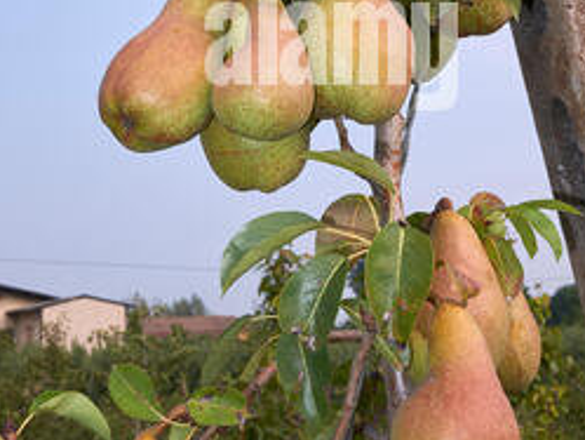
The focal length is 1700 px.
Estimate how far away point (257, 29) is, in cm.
92.8
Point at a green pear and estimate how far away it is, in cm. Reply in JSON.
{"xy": [355, 27], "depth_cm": 93.8}
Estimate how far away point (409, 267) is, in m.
0.918
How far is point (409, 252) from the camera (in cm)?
92.3
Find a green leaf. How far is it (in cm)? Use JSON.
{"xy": [398, 274], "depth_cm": 91.8}
